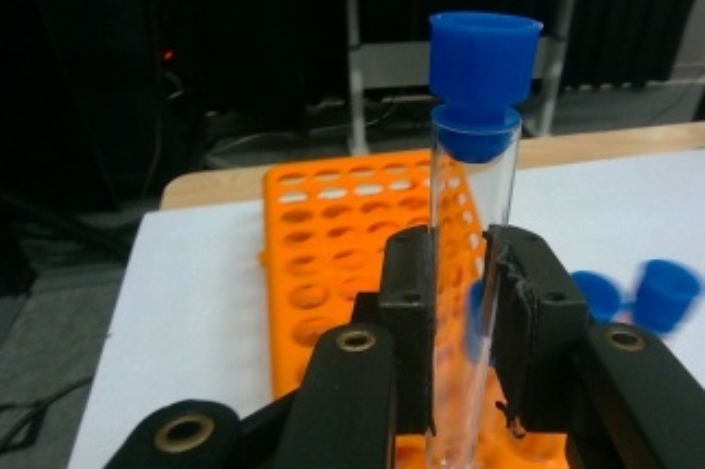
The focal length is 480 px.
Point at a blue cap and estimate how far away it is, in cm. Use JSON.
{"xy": [668, 291], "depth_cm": 12.3}
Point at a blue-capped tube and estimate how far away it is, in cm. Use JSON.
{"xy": [483, 44], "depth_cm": 5.7}
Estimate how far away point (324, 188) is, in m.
0.297
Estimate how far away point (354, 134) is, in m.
1.740
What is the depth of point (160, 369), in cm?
24.3
